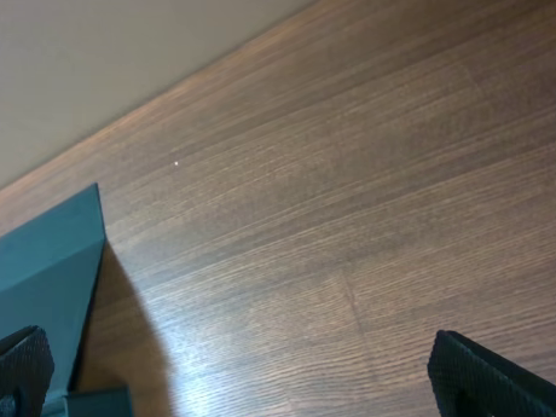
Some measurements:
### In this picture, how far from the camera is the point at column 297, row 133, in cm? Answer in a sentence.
The distance between the lens and the point at column 297, row 133 is 40.2 centimeters.

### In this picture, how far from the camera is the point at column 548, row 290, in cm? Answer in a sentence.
The distance between the lens and the point at column 548, row 290 is 30.0 centimeters.

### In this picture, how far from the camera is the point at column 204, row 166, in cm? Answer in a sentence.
The distance between the lens and the point at column 204, row 166 is 42.9 centimeters.

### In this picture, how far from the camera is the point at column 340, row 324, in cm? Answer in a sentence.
The distance between the lens and the point at column 340, row 324 is 33.7 centimeters.

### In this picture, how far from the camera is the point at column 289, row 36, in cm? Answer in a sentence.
The distance between the lens and the point at column 289, row 36 is 44.0 centimeters.

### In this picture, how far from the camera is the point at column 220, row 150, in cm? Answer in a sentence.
The distance between the lens and the point at column 220, row 150 is 42.7 centimeters.

